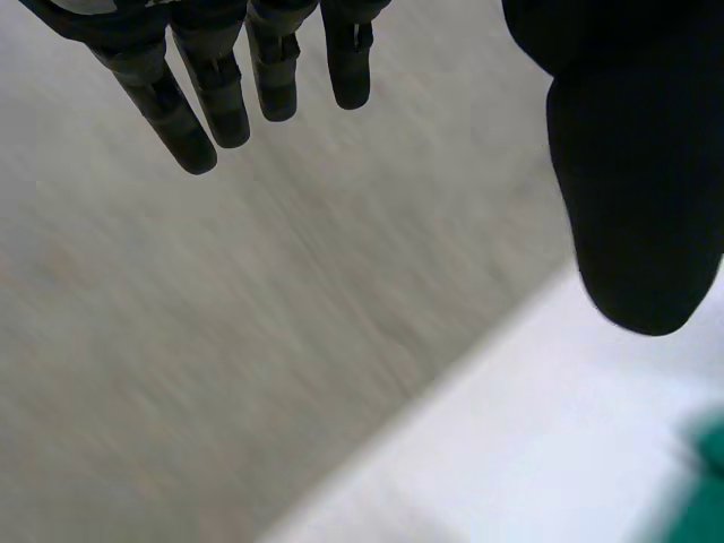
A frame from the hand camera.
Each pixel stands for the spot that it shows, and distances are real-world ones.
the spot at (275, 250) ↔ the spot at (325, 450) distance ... 243 mm
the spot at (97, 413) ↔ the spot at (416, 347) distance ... 372 mm
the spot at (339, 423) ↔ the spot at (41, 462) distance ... 305 mm
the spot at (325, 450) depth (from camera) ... 523 mm
